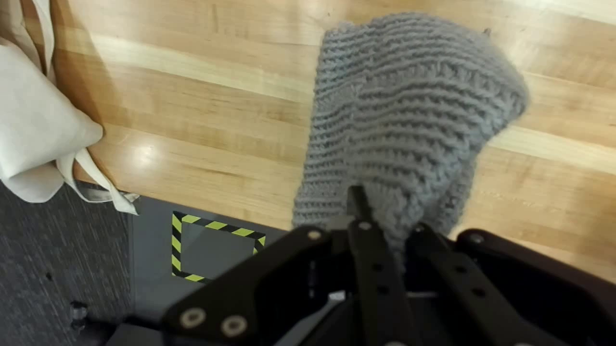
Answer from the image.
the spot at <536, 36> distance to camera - 33 centimetres
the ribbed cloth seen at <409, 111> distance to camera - 15 centimetres
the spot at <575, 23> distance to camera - 32 centimetres
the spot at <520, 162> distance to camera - 39 centimetres
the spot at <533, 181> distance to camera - 39 centimetres
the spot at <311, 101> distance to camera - 38 centimetres
